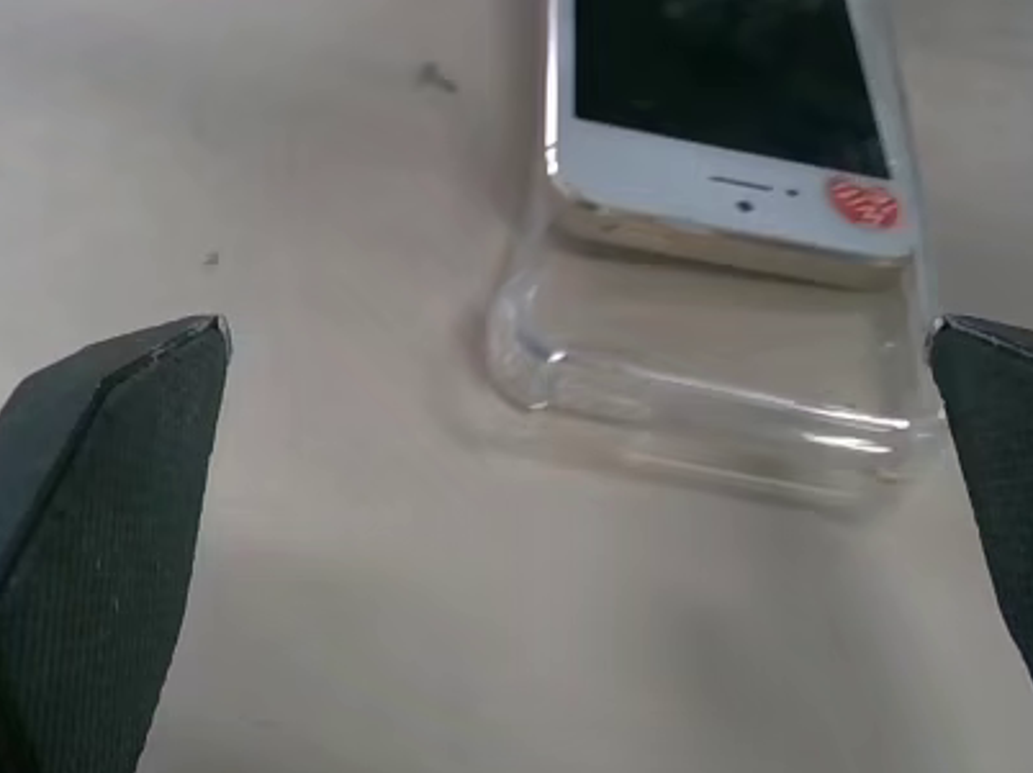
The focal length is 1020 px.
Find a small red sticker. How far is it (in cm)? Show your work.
Location: (864, 204)
Endpoints: (828, 194), (900, 214)
Size in the image = √((900 - 828)² + (214 - 194)²) = 75 px
True size ≈ 1.1 cm
Depth = focal length × true size / size in the image = 1020 × 1.1 / 75 = 15.0 cm
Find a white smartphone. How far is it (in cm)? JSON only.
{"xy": [671, 157], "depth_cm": 14.6}
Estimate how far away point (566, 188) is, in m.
0.139
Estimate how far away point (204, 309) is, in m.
0.131
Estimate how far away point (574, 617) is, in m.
0.114
